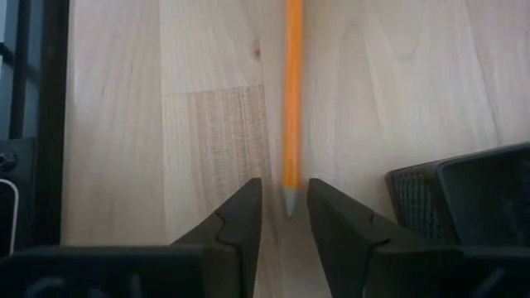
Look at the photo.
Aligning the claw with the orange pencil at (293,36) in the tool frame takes 0.2 centimeters to the right and 6.0 centimeters up.
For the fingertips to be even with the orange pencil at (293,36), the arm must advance 3.3 centimeters.
